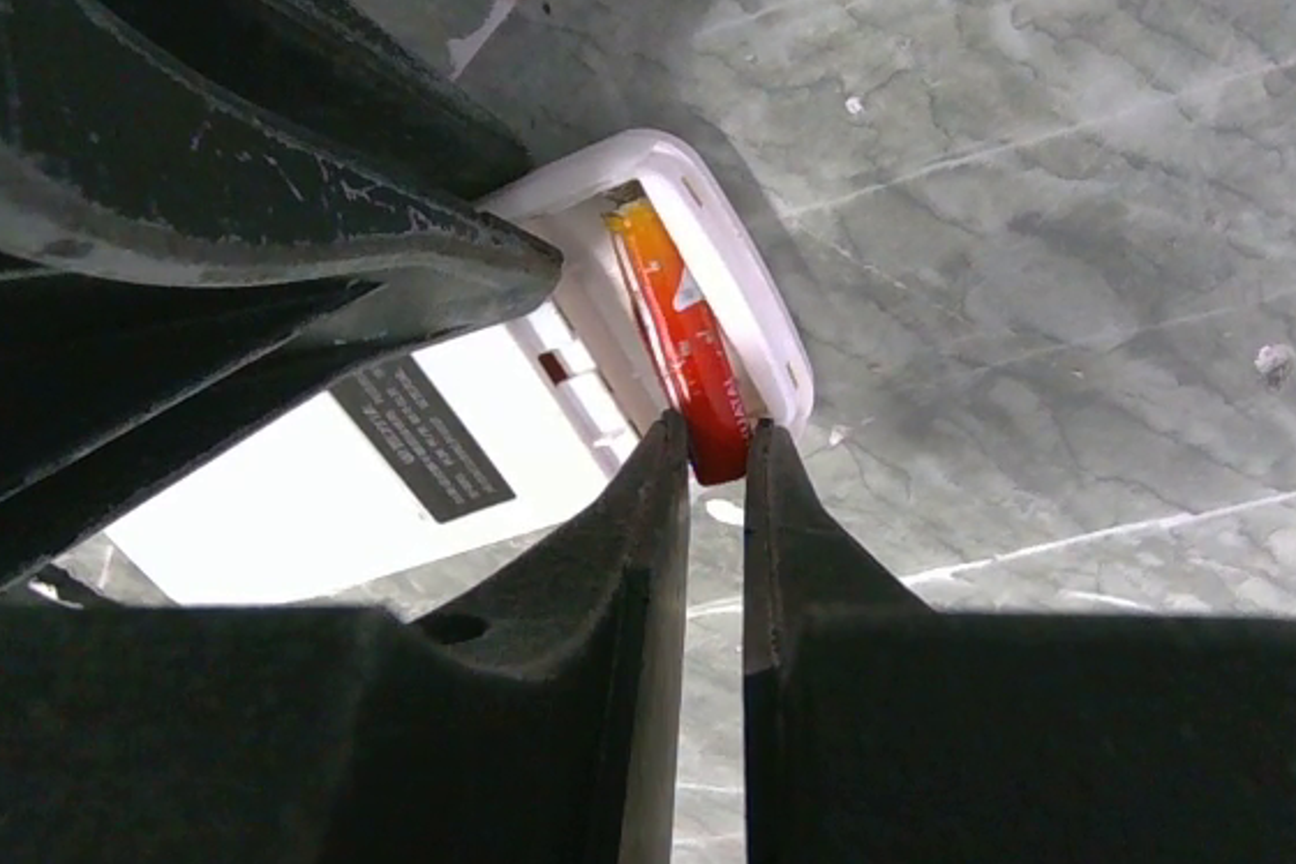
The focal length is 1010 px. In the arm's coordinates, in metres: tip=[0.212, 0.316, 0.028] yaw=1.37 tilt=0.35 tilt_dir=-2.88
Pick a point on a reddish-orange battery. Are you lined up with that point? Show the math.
Reddish-orange battery: at (673, 310)
Where the gripper would land: (746, 368)
Offset right in the picture ≈ -0.008 m
Offset up in the picture ≈ 0.019 m
Picture right, in the arm's axes = (cos(yaw), sin(yaw)) = (cos(1.37), sin(1.37)) = (0.199, 0.980)
Picture up, in the arm's axes = (-sin(yaw), cos(yaw)) = (-0.980, 0.199)
Move = offset right * picture right + offset up * picture up = -0.008 * (0.199, 0.980) + 0.019 * (-0.980, 0.199) = (-0.020, -0.004) m
Goal = tip + move = (0.212, 0.316) + (-0.020, -0.004) = (0.192, 0.312) m
Length of the move = sqrt((-0.020)^2 + (-0.004)^2) = 0.02040 m
Lined up (within 0.02 m)? 0.02040 >= 0.02, so no
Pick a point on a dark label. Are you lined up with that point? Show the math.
Dark label: at (386, 393)
Where the gripper would land: (746, 368)
Offset right in the picture ≈ -0.055 m
Offset up in the picture ≈ 0.000 m
Picture right, in the arm's axes = (cos(yaw), sin(yaw)) = (cos(1.37), sin(1.37)) = (0.199, 0.980)
Picture up, in the arm's axes = (-sin(yaw), cos(yaw)) = (-0.980, 0.199)
Move = offset right * picture right + offset up * picture up = -0.055 * (0.199, 0.980) + 0.000 * (-0.980, 0.199) = (-0.011, -0.054) m
Goal = tip + move = (0.212, 0.316) + (-0.011, -0.054) = (0.201, 0.262) m
Length of the move = sqrt((-0.011)^2 + (-0.054)^2) = 0.055 m
Lined up (within 0.02 m)? 0.055 >= 0.02, so no
